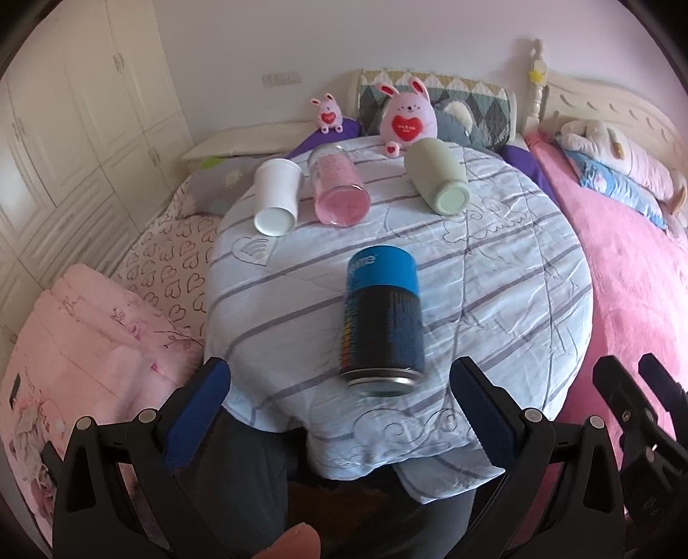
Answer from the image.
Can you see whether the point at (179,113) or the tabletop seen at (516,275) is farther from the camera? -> My answer is the point at (179,113).
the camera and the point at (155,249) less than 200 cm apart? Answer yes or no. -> Yes
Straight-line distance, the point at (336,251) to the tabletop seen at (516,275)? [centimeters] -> I get 21.7 cm.
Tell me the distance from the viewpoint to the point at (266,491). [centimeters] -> Approximately 33.3 cm.
